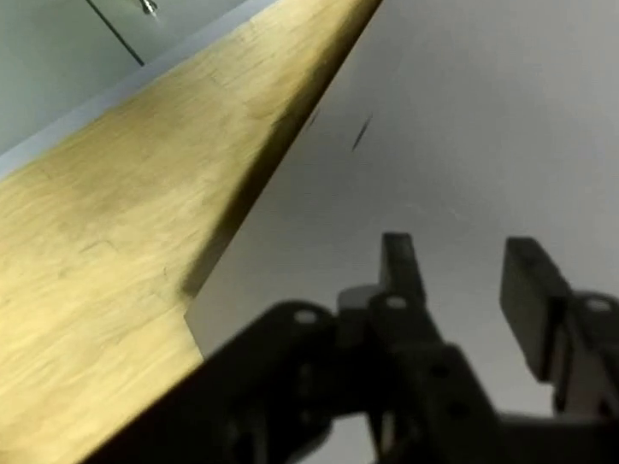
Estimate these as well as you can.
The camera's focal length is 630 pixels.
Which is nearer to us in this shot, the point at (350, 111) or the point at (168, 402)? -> point at (168, 402)
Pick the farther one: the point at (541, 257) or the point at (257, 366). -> point at (541, 257)
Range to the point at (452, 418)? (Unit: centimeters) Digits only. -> 8.6
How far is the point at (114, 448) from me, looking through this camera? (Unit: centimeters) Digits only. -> 8.8
